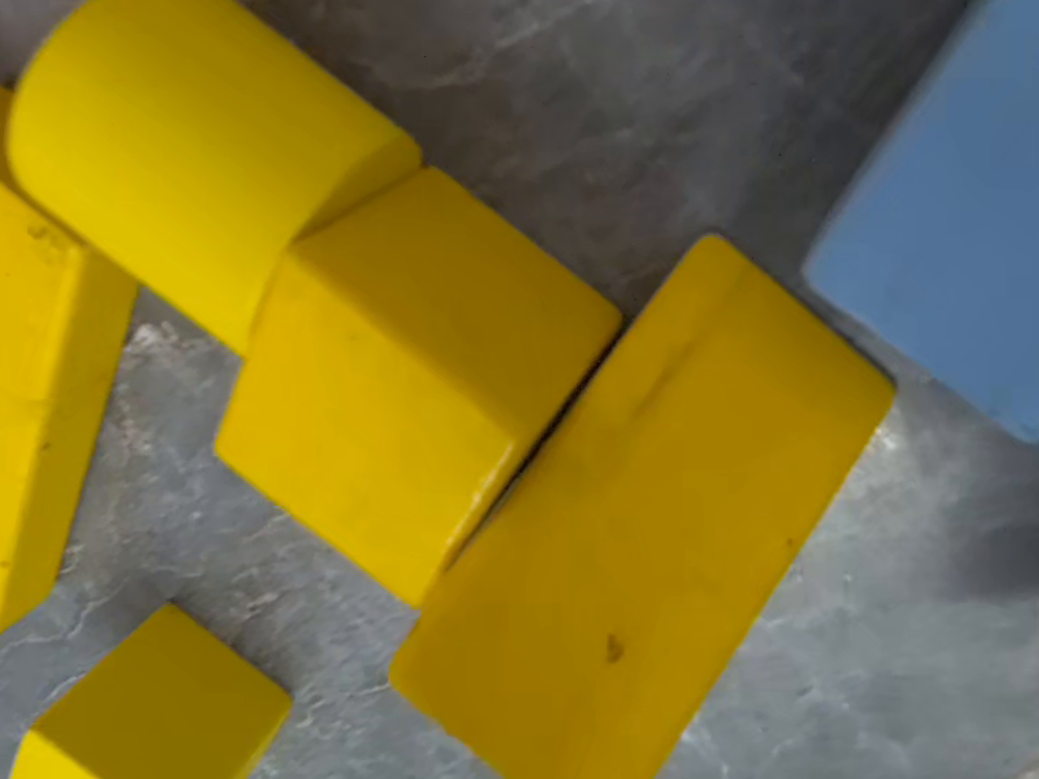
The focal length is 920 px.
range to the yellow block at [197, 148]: 4 inches
